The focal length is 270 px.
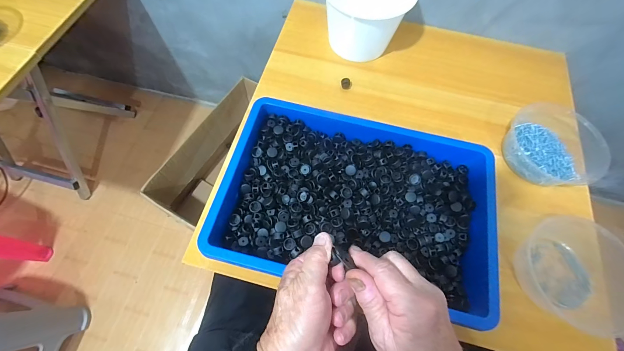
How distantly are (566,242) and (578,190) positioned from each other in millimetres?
101

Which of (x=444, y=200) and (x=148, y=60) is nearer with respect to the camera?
(x=444, y=200)

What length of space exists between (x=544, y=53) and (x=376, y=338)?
67.1cm

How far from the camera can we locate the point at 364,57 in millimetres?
551

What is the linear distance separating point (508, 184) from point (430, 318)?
33.7 cm

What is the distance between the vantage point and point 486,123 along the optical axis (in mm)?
504

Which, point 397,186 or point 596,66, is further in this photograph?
point 596,66

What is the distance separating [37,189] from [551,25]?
1525mm

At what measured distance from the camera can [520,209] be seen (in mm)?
434

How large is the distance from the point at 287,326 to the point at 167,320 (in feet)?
2.51

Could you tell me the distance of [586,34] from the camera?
0.56 meters

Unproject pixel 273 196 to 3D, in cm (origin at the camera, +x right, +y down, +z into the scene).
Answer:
(-5.6, 3.0, 39.0)

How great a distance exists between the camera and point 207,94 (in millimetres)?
1056

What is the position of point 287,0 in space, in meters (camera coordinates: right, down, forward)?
(-0.056, -0.406, 0.632)

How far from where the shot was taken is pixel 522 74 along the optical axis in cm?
55.4

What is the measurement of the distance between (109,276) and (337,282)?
35.13 inches

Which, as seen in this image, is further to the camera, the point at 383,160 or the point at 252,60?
the point at 252,60

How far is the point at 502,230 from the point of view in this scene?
0.42 m

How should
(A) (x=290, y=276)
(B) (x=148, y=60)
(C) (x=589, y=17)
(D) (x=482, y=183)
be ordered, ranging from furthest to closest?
1. (B) (x=148, y=60)
2. (C) (x=589, y=17)
3. (D) (x=482, y=183)
4. (A) (x=290, y=276)

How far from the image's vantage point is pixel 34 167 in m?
0.96

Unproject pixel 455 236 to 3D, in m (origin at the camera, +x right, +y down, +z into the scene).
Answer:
(0.205, 0.087, 0.389)

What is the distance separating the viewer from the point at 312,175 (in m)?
0.42

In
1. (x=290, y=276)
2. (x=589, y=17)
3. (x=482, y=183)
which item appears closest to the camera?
(x=290, y=276)
